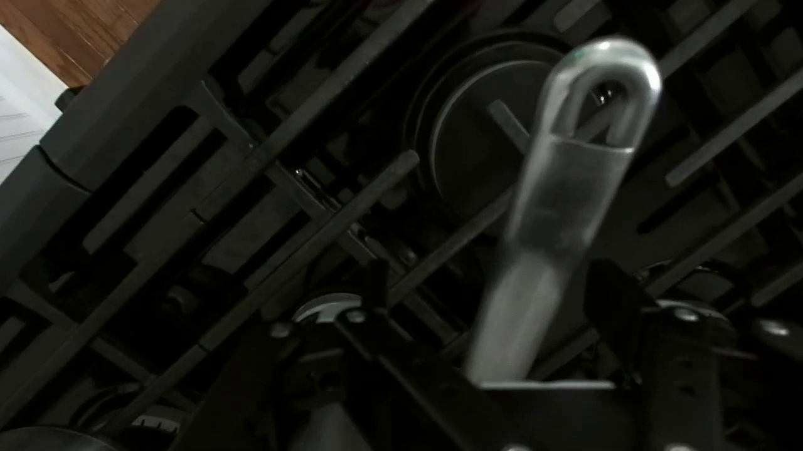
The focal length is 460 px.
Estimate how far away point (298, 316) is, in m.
0.29
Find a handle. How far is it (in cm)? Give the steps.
Pixel: (564, 200)
Endpoints: (513, 193), (596, 233)
Apparent size = sqrt((596 - 513)**2 + (233 - 193)**2) = 92 px
True size ~ 2.7 cm
Distance from the camera = focal length * true size / apparent size = 460 * 2.7 / 92 = 13.5 cm
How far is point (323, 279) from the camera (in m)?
0.29
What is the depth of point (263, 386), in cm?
9.3
